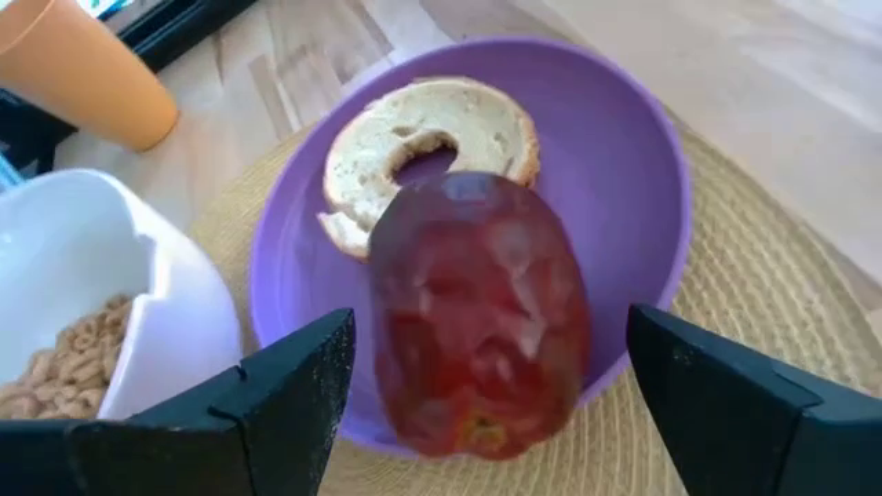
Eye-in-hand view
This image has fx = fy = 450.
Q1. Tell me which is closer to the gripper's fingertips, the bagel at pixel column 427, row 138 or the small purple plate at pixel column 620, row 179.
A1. the small purple plate

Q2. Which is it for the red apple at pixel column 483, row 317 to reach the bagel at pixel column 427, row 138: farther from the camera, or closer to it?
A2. farther

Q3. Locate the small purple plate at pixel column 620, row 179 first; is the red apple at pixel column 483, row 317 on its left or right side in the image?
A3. left

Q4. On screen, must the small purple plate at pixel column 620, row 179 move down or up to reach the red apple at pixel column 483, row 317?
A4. down

